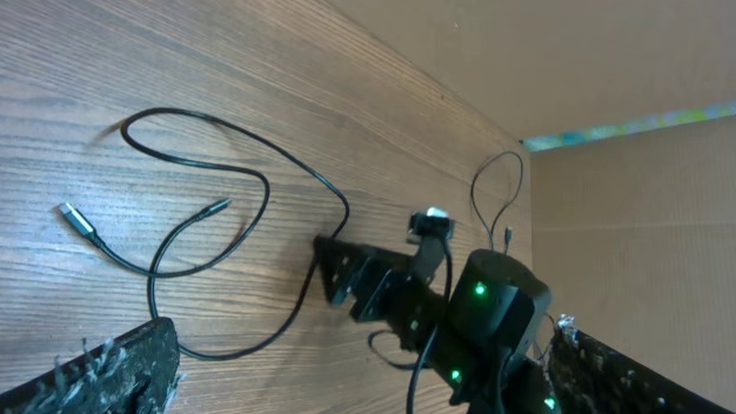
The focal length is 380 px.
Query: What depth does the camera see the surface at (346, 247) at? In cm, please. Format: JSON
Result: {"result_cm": 38.8}
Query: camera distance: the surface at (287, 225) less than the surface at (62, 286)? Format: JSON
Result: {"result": false}
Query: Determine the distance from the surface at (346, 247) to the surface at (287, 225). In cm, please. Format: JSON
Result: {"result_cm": 10.4}
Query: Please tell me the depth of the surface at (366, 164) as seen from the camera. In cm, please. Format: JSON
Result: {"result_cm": 56.5}
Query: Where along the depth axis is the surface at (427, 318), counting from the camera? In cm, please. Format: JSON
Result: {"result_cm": 34.8}
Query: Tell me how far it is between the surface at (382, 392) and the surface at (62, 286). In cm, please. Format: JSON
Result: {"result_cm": 40.9}
